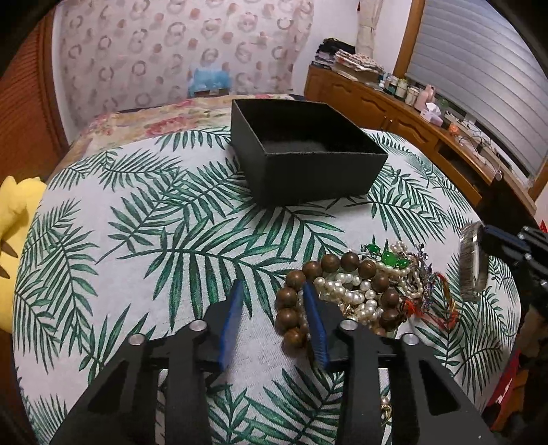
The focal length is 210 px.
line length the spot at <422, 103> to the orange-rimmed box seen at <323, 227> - Not in the image
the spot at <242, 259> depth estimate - 151 mm
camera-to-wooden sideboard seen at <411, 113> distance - 955 mm
